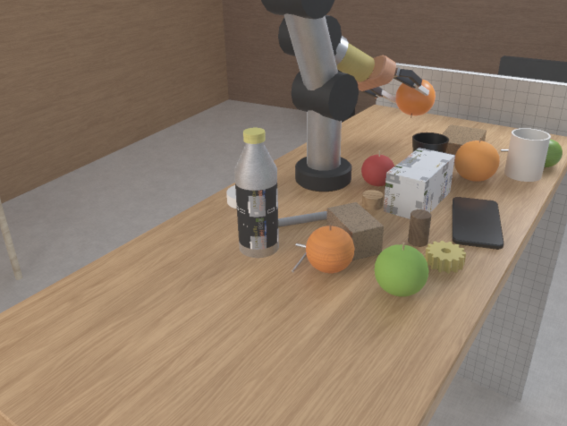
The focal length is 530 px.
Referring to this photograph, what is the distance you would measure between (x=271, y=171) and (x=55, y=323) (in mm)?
342

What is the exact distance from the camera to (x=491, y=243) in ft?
2.608

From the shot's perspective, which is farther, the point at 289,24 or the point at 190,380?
the point at 289,24

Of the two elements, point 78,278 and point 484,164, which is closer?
point 78,278

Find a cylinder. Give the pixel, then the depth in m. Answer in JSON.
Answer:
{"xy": [372, 200], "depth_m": 0.901}

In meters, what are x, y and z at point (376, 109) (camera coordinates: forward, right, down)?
(1.410, 0.249, -0.278)

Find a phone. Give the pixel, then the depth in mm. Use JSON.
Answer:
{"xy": [477, 223], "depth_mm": 850}

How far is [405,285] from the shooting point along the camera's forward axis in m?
0.666

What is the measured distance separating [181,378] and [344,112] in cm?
54.3

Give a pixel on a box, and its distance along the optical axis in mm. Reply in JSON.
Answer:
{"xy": [418, 183], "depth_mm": 843}

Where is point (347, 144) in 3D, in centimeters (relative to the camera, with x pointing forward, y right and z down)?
(118.7, 14.4, -15.5)

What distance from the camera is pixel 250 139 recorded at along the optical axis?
0.713 m

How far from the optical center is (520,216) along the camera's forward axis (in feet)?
2.903

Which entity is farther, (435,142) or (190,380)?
(435,142)

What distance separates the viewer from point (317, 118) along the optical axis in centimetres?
93.3

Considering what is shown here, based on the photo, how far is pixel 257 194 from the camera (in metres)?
0.735

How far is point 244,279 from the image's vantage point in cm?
73.8

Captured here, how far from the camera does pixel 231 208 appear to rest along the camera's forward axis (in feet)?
3.031

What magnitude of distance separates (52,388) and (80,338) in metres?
0.078

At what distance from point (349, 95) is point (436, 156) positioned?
7.38 inches
